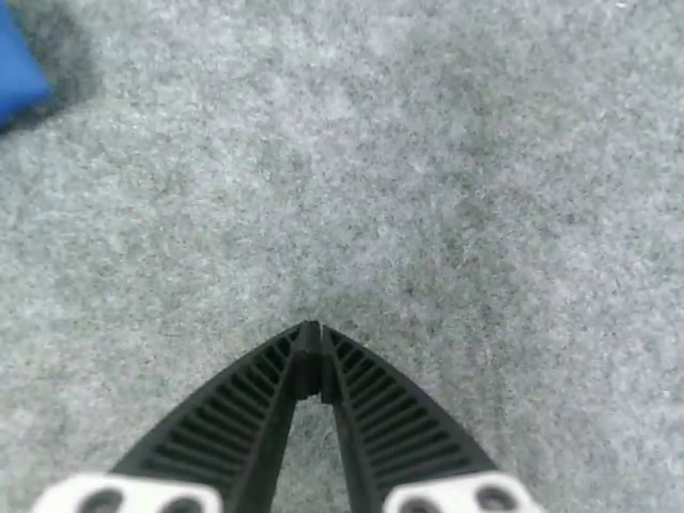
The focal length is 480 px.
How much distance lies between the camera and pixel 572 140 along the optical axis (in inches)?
6.04

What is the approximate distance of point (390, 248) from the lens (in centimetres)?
14.4

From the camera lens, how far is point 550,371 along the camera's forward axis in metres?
0.14

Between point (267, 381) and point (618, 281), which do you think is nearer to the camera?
point (267, 381)

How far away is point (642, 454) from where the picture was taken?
141 mm

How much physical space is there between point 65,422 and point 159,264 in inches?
1.91

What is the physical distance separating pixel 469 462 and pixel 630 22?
0.16m

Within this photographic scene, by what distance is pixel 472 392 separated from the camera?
0.457 feet

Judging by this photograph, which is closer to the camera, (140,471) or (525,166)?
(140,471)

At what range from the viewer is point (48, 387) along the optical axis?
0.13 meters

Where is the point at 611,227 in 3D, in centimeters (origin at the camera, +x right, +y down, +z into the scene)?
(8.1, -0.9, 15.0)

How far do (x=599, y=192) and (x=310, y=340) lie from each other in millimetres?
102

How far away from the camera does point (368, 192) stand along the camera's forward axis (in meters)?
0.15

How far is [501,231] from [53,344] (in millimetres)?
132

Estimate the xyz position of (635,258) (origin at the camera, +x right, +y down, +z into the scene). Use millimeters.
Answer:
(88, 0, 149)

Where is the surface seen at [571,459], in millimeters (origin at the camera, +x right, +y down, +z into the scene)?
(63, 58, 139)

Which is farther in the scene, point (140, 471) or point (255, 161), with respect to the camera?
point (255, 161)

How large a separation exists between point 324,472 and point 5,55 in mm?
147

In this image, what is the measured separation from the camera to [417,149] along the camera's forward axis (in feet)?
0.49

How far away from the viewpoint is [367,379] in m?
0.10

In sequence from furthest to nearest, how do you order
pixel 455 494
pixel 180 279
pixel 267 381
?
pixel 180 279 > pixel 267 381 > pixel 455 494

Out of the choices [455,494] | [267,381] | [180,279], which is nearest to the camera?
[455,494]

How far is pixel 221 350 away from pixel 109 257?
4.1 cm
